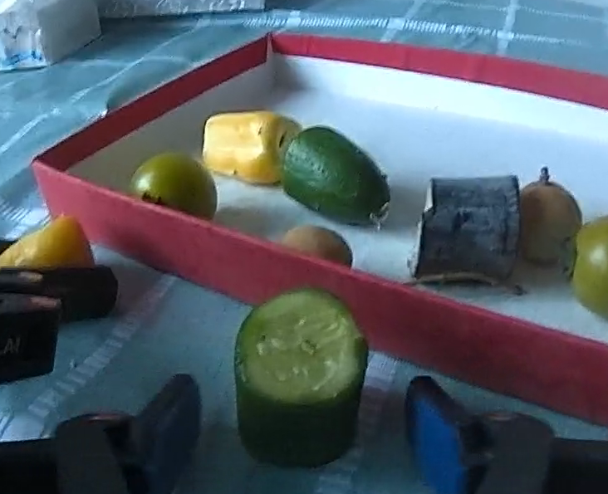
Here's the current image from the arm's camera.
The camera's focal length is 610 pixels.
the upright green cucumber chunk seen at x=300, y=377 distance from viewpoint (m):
0.140
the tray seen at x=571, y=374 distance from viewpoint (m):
0.146
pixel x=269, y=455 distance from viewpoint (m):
0.153
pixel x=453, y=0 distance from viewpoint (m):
0.550
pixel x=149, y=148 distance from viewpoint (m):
0.301
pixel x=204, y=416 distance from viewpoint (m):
0.172
